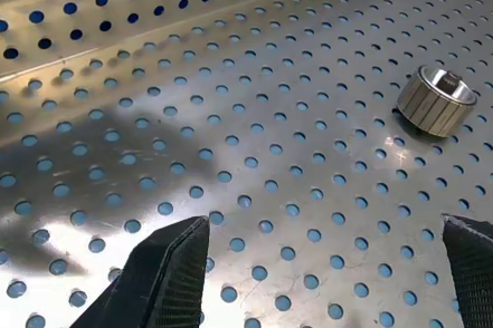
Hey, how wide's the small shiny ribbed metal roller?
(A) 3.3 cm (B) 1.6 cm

(A)

